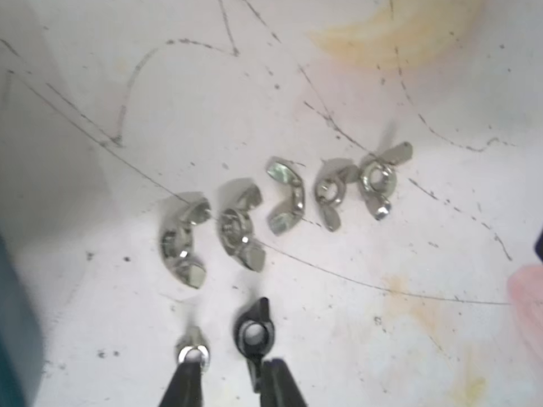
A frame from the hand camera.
9 cm: is the small silver wing nut @ (193, 348) farther than that from the camera? -> yes
Compare the depth of the point at (526, 147) and the point at (383, 63). Which is farther? -> point at (526, 147)
Estimate the distance between the camera and the small black wing nut @ (256, 336). Report lengths in cm. Roughly is fine. -> 20
What's the depth to the point at (45, 236)? Report lengths in cm. Roughly is fine. -> 16
Of the point at (334, 26) and the point at (464, 248), is the latter farther from the camera? -> yes
How far is the point at (254, 299) from where the picture was taken? Report lengths in cm. Roughly is fine. -> 20
